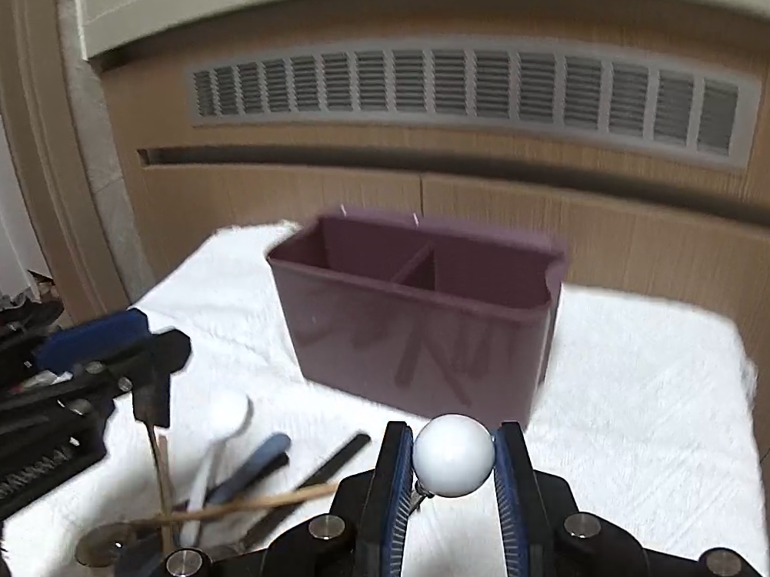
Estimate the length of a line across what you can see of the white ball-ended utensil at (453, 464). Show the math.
True span ≈ 2.1 cm
Edge pixels: (453, 414), (453, 498)
Span in the image = 498 - 414 = 84 px
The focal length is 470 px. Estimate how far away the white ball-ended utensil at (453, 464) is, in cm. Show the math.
Distance = focal length · true span / span in the image = 470 · 2.1 / 84 = 11.8 cm
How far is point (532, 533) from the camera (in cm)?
7.3
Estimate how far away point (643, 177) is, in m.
0.360
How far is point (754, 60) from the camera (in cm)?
26.9
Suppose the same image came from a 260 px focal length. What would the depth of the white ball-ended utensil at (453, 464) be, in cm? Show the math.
Distance = focal length · true span / span in the image = 260 · 2.1 / 84 = 6.5 cm
